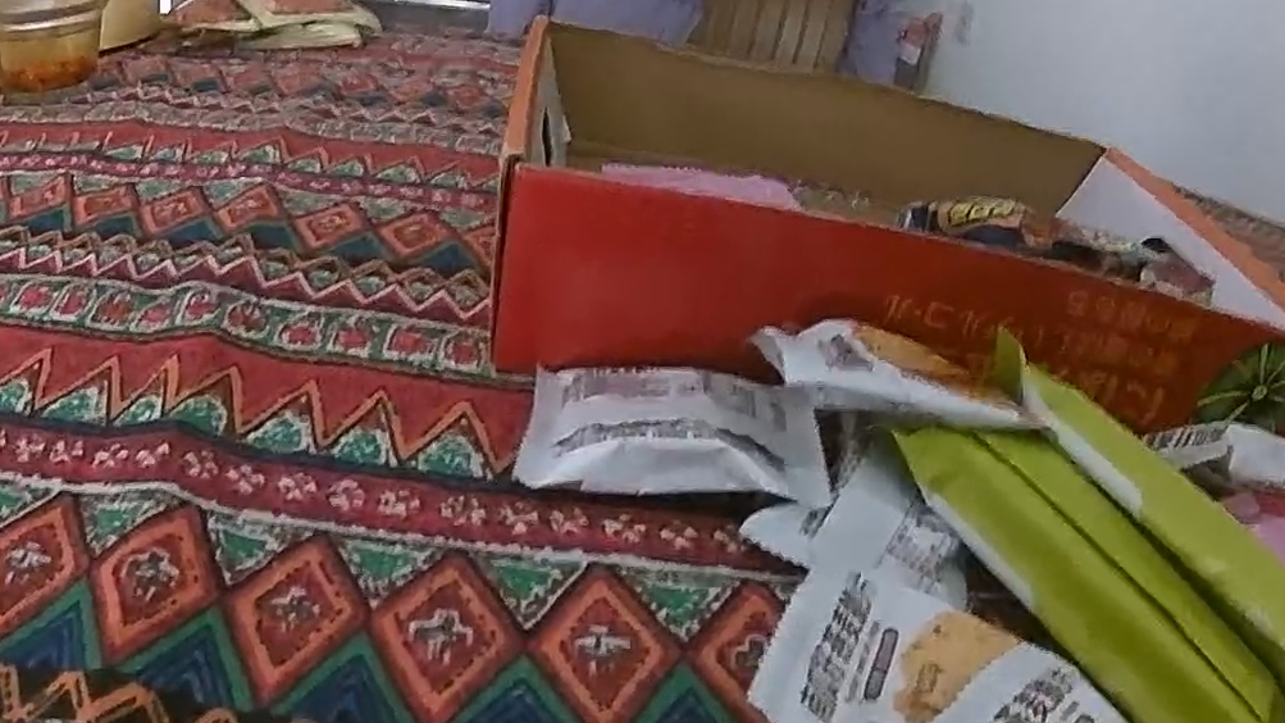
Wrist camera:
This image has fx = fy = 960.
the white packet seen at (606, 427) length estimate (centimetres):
8.1
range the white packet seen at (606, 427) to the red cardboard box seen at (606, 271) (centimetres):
5.1
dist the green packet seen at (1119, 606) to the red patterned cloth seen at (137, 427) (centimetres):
26.7
